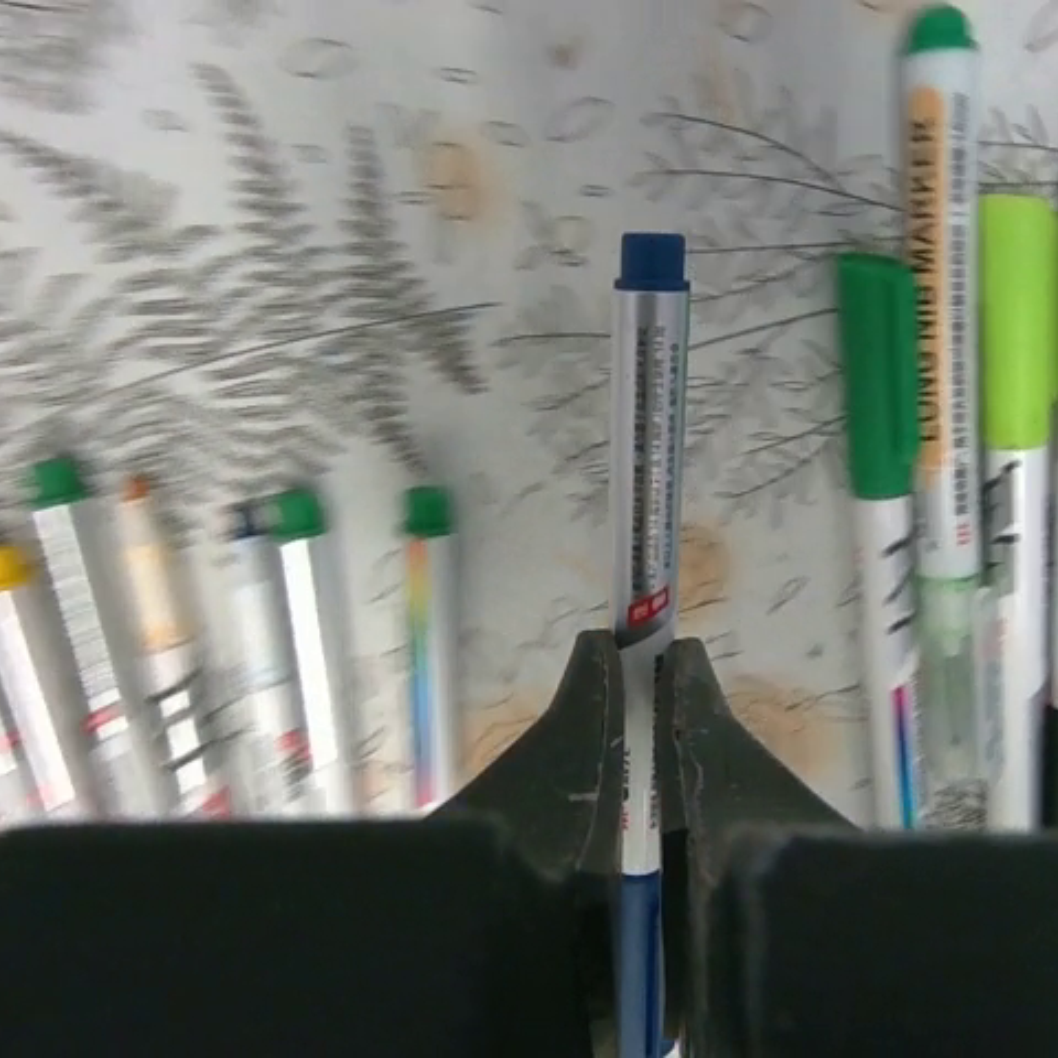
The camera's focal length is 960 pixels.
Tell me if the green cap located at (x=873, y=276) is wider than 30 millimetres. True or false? False
